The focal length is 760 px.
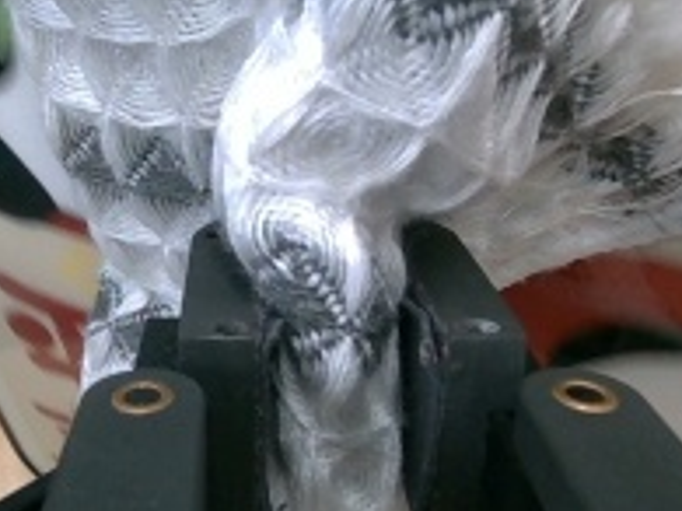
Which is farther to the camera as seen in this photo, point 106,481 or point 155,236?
point 155,236

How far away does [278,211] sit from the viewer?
75 mm

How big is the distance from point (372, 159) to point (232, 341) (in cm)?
2.2

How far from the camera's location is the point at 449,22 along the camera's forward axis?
0.220ft

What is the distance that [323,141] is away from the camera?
7.3 centimetres

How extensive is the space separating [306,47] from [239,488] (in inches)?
1.72

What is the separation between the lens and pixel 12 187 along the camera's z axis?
167 millimetres

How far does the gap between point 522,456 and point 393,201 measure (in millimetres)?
28

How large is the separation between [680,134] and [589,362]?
6.0 cm

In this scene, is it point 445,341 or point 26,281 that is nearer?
point 445,341

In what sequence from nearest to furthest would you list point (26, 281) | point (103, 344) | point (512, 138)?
point (512, 138)
point (103, 344)
point (26, 281)

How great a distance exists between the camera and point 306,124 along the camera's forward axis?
0.236 feet

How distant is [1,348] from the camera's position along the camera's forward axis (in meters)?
0.223

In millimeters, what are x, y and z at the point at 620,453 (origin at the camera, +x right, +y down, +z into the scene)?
(23, 16, 66)

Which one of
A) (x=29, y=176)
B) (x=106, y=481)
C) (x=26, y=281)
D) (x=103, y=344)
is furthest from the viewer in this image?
(x=26, y=281)

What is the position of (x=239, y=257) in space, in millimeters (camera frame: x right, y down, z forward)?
(-11, 0, 78)

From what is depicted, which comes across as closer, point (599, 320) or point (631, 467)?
point (631, 467)

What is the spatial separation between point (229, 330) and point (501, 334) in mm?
26

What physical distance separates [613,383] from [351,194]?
3.1 cm

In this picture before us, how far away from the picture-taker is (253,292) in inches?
3.14

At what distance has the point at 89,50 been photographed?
3.25 inches

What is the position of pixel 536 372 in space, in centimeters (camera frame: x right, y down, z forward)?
(1.9, 1.1, 7.7)

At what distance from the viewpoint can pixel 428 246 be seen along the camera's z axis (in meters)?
0.089
